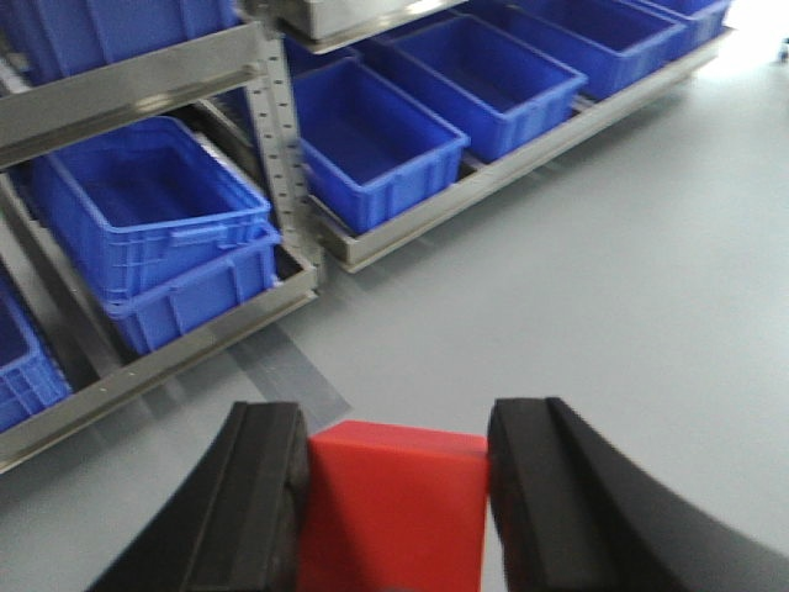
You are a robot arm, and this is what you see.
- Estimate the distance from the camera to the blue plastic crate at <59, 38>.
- 86.3 cm.
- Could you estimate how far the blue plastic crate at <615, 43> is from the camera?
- 211.1 cm.
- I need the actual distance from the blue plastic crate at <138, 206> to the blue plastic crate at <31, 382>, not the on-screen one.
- 48.0 cm.
